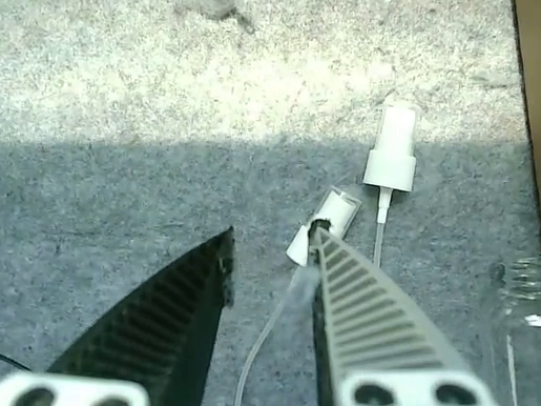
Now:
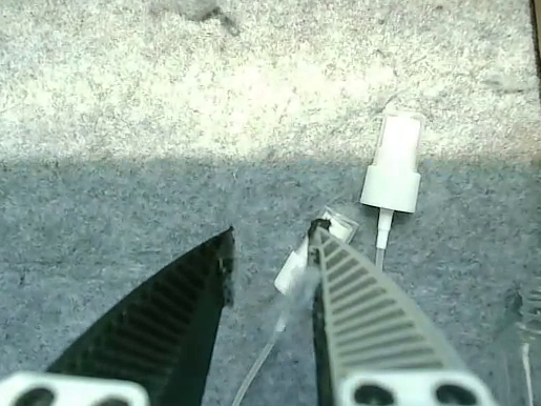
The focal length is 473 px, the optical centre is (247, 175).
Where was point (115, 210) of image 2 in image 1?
[142, 188]
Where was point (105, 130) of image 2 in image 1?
[134, 117]
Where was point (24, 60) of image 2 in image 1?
[61, 53]
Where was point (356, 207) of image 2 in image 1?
[359, 188]
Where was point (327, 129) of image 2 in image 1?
[333, 118]
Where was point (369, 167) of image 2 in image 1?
[370, 152]
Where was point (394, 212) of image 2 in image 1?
[393, 191]
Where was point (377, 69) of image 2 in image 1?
[377, 65]
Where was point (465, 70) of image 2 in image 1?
[456, 67]
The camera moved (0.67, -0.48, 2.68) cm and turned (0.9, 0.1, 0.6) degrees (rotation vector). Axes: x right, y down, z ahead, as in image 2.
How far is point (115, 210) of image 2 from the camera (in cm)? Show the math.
Same point in image 1: (142, 188)
Lens distortion: small
Corrected for the turn = (142, 188) rotated by (-0.9, -0.1, -0.6) degrees = (141, 197)
Shift in x = 141 - 115 = 26 px
Pixels from centre = 141 - 247 = -106 px
Depth = (focal length * move right - pixels from centre * move ahead) / shift = (473 * 0.67 - (-106) * 2.68) / 26 = (316.91 - (-284.08)) / 26 = 600.99 / 26 = 23.1 cm
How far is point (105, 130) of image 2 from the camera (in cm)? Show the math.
Same point in image 1: (134, 117)
Lens distortion: small
Corrected for the turn = (134, 117) rotated by (-0.9, -0.1, -0.6) degrees = (133, 126)
Shift in x = 133 - 105 = 28 px
Pixels from centre = 133 - 247 = -114 px
Depth = (focal length * move right - pixels from centre * move ahead) / shift = (473 * 0.67 - (-114) * 2.68) / 28 = (316.91 - (-305.52)) / 28 = 622.43 / 28 = 22.2 cm
